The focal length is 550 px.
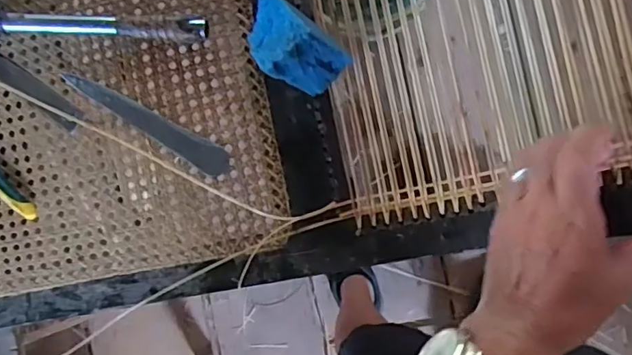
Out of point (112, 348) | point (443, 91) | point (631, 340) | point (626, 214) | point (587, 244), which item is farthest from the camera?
point (112, 348)

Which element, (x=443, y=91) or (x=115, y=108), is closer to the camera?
(x=443, y=91)

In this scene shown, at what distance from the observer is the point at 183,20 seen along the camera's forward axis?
1.673ft

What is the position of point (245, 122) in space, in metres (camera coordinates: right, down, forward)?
(-0.067, -0.052, 0.521)

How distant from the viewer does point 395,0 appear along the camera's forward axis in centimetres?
49.5

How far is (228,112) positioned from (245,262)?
144 mm

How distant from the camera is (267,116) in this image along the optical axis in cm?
51.9

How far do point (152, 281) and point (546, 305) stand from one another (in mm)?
346

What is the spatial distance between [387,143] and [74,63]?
0.319 metres

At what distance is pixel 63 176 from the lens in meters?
0.530

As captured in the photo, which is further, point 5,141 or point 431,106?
point 5,141

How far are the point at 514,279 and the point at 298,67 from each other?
0.245 metres

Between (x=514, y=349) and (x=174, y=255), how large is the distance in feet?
1.031

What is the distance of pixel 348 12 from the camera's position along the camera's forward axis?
0.512 m

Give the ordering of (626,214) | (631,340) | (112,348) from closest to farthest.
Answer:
(626,214) → (631,340) → (112,348)

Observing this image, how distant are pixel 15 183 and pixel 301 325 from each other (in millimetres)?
861

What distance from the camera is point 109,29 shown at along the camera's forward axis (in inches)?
20.55

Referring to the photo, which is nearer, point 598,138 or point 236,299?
point 598,138

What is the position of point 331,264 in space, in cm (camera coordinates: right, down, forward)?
(1.4, 8.2, 51.5)

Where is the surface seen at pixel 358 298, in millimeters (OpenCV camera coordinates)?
(83, 240, 1090)

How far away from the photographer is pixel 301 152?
1.692ft

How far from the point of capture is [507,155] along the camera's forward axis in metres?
0.445

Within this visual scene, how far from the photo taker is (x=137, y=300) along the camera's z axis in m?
0.521
